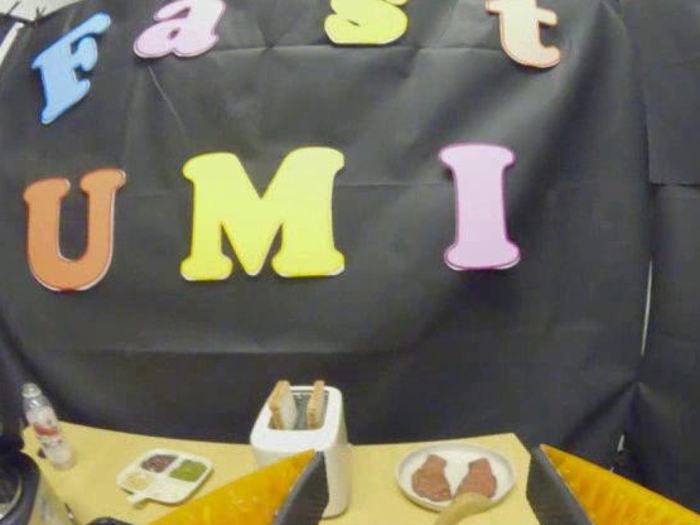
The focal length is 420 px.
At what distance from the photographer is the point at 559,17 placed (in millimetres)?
859

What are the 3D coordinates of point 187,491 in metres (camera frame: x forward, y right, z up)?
(0.531, -0.291, -0.409)

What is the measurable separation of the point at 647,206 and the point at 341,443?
951 mm

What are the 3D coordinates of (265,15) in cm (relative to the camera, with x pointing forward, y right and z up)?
(84.2, -25.0, 71.6)

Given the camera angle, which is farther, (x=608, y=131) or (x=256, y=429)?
(x=608, y=131)

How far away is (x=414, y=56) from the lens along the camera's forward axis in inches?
33.83

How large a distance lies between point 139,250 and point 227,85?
46.2 centimetres

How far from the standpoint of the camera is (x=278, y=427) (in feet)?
1.766

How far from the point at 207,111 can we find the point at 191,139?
81 millimetres

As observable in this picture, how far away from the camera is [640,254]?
2.682 ft

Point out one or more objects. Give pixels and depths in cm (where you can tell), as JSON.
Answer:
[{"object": "bottle", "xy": [46, 428]}, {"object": "small divided tray", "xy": [167, 473], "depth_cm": 57.8}, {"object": "white toaster", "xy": [300, 442]}, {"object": "wooden spoon", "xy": [463, 507], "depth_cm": 31.3}]

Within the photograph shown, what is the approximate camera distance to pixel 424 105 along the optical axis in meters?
0.854

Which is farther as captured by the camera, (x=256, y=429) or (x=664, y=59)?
(x=664, y=59)

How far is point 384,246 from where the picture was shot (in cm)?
83.6

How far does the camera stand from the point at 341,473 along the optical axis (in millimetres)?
504

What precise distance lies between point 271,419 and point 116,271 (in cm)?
54.0

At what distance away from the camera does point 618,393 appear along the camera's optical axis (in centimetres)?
81.1
